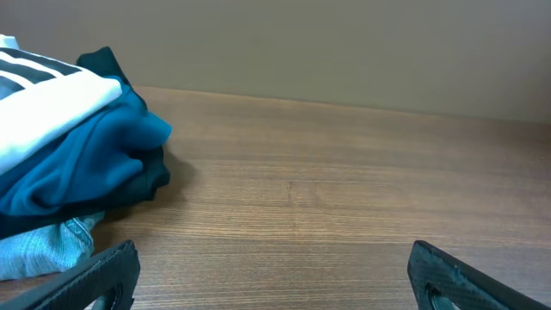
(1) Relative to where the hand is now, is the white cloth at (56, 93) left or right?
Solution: left
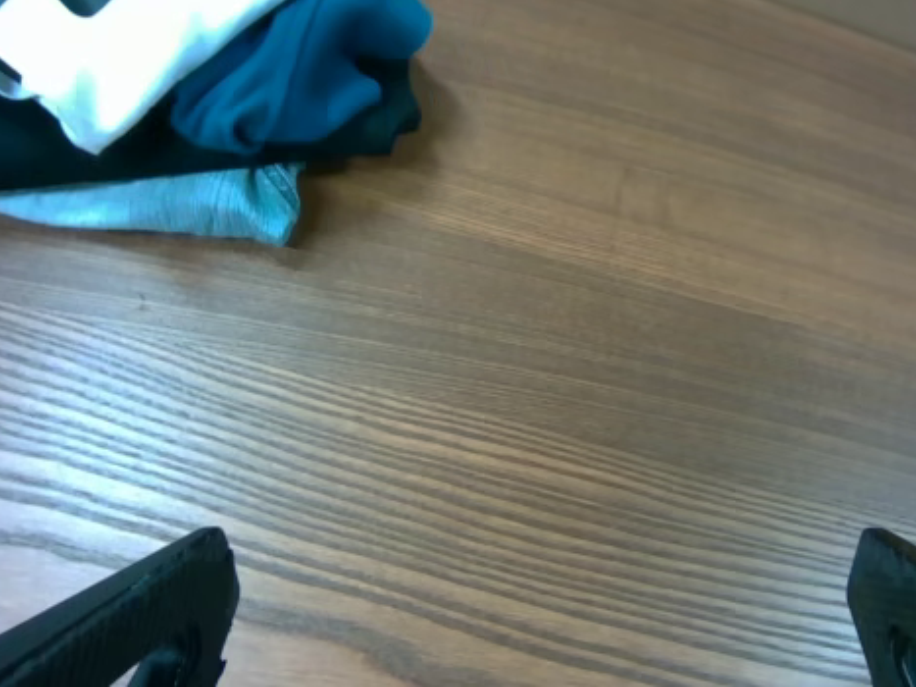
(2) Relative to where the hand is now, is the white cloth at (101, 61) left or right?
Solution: left
